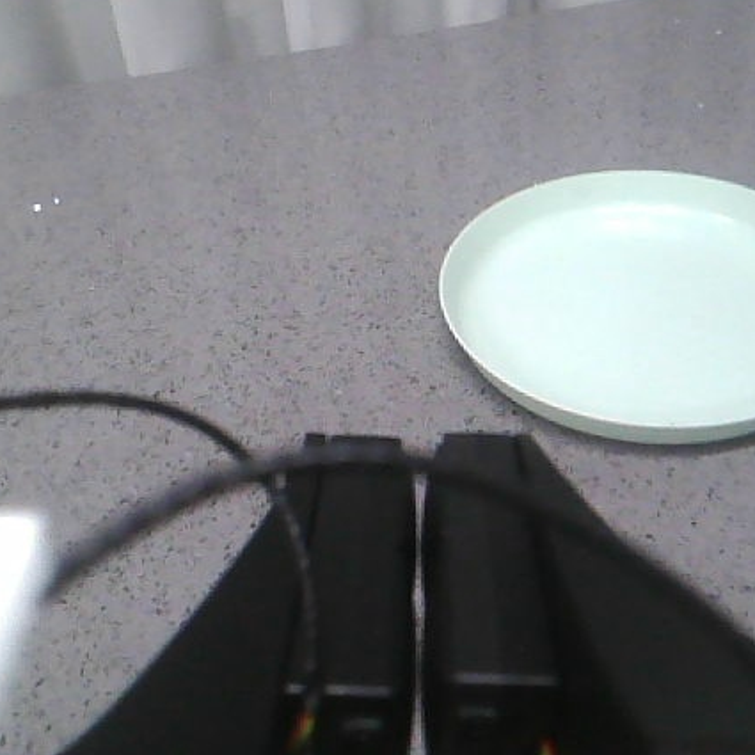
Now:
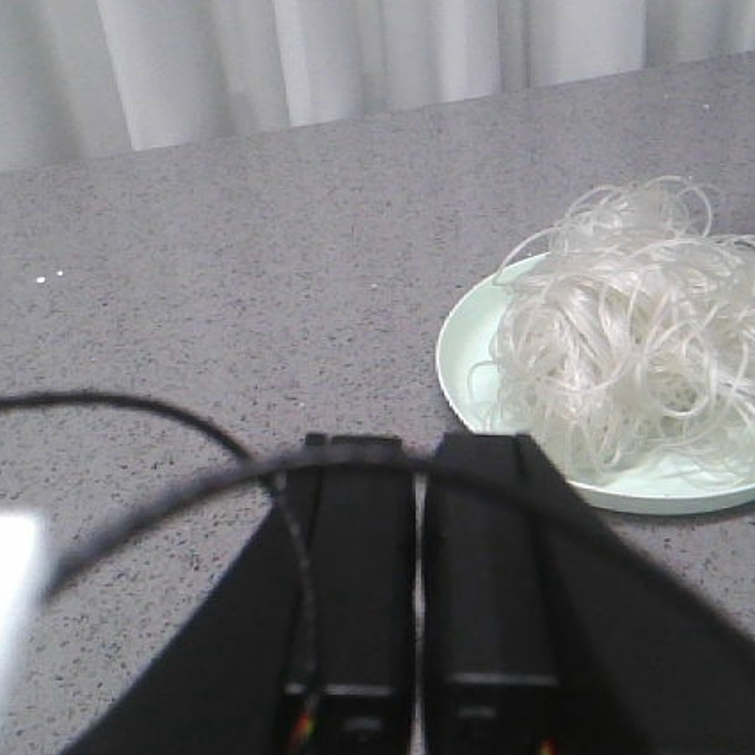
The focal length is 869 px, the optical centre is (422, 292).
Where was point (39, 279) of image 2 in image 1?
[36, 207]
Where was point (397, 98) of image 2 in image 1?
[399, 23]
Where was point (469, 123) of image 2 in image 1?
[474, 49]
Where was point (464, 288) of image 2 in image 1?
[468, 218]
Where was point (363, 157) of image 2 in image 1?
[364, 83]
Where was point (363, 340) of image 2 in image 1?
[365, 270]
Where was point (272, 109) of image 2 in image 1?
[271, 33]
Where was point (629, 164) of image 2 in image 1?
[638, 92]
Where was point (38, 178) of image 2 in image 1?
[31, 104]
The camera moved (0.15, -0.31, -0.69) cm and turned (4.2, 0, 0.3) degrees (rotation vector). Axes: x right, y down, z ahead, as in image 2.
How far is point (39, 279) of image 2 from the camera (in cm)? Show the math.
Same point in image 1: (36, 207)
Lens distortion: small
With the camera's turn undone = (36, 207) rotated by (-4.2, 0, -0.3) degrees = (37, 273)
Disparity in y = 273 - 279 = -6 px, too small to triangulate
Depth ≈ 54.0 cm
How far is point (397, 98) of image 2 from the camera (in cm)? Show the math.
Same point in image 1: (399, 23)
Lens distortion: small
With the camera's turn undone = (399, 23) rotated by (-4.2, 0, -0.3) degrees = (398, 91)
Disparity in y = 91 - 98 = -7 px, too small to triangulate
Depth ≈ 74.1 cm
